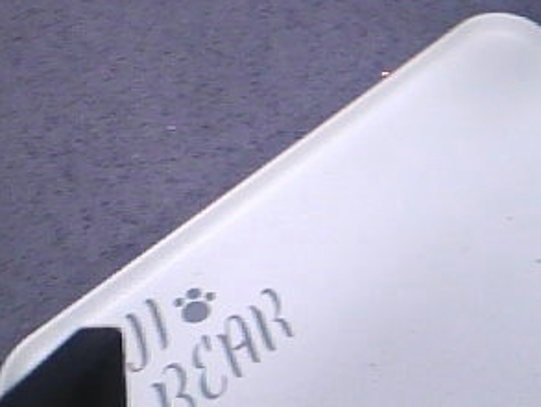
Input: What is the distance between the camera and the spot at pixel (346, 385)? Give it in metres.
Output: 0.453 metres
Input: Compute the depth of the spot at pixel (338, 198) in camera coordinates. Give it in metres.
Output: 0.501 metres
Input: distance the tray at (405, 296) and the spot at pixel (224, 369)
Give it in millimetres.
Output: 98 millimetres
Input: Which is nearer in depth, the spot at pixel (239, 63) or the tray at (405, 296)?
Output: the tray at (405, 296)
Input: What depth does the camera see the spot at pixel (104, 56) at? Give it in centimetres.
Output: 56.7 centimetres
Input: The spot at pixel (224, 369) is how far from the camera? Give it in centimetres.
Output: 46.4 centimetres
